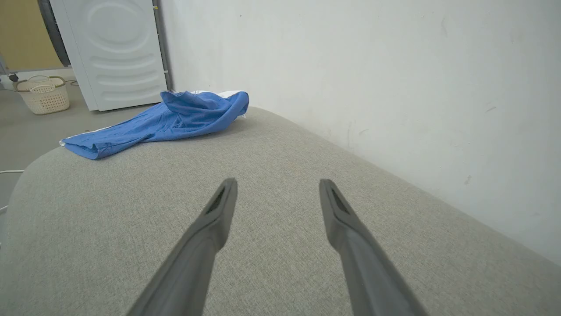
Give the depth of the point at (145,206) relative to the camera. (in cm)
24.4 cm.
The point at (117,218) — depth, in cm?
About 23.2 cm.
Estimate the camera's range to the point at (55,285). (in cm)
It's about 17.7 cm away.
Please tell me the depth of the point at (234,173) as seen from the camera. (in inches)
The depth is 11.7 in.
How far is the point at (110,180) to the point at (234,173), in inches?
Approximately 6.4 in.
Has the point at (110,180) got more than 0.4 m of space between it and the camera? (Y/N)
N.
